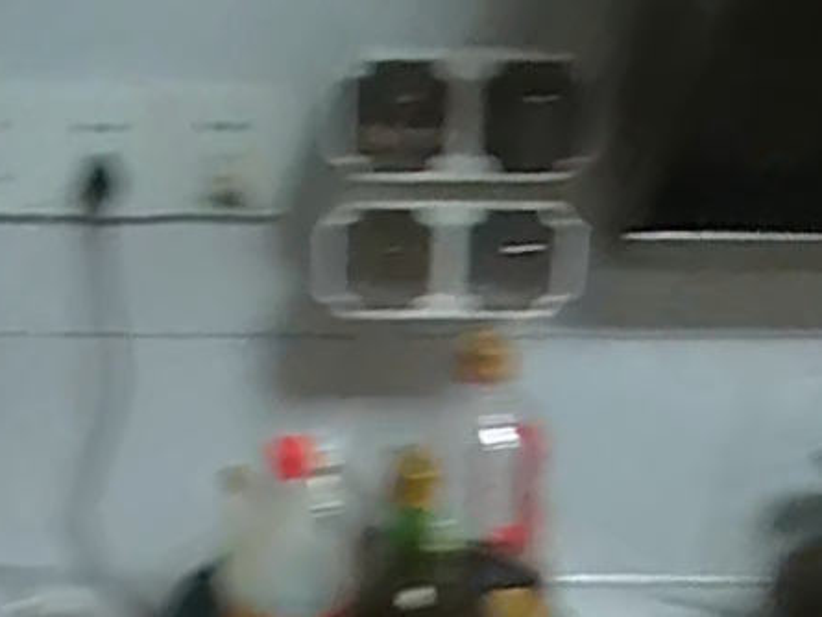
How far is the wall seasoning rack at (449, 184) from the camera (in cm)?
70.6
